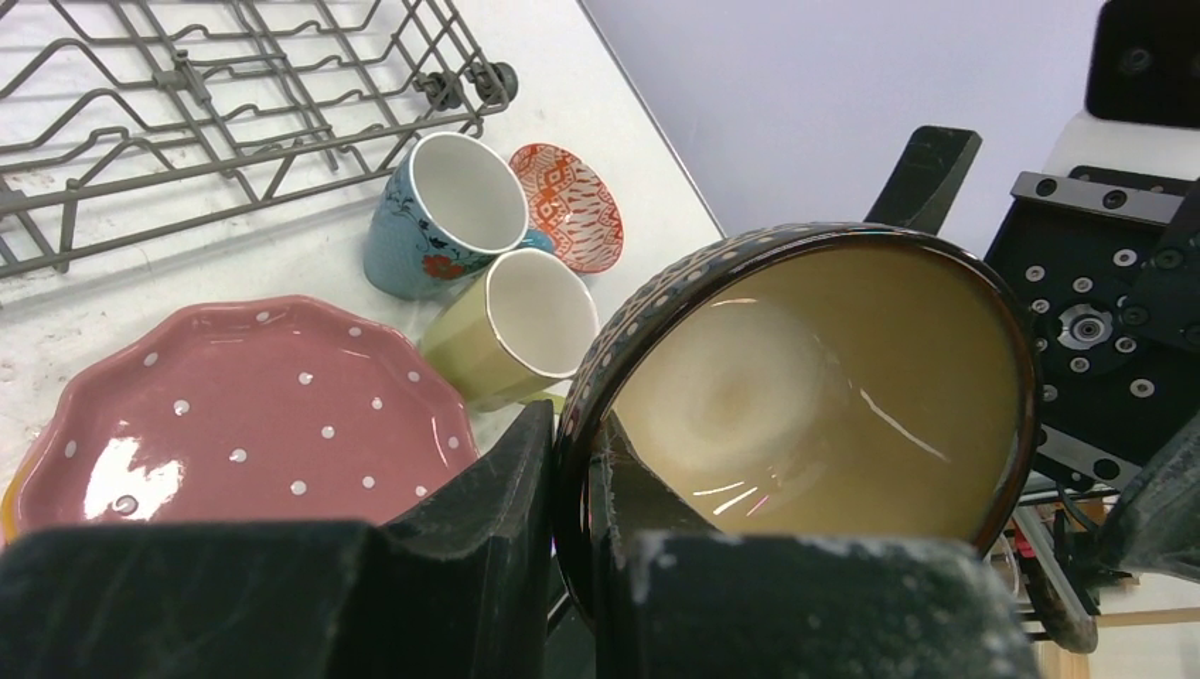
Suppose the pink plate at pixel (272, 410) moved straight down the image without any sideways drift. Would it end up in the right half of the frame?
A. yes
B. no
B.
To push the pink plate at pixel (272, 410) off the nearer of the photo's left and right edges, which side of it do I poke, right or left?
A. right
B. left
A.
